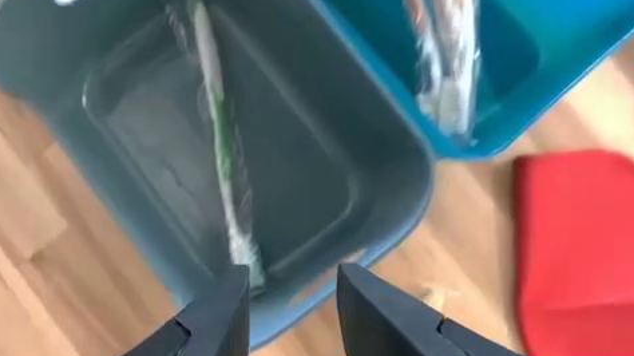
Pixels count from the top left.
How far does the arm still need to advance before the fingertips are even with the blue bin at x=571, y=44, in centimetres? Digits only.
17.1

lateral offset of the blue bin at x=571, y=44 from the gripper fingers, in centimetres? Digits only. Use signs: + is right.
17.1

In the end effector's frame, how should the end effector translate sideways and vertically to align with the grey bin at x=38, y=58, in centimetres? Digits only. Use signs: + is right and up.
-13.0, 4.8

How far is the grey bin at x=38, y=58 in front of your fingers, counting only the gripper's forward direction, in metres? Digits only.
0.148

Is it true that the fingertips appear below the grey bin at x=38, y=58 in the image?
yes

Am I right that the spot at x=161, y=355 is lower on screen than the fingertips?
yes

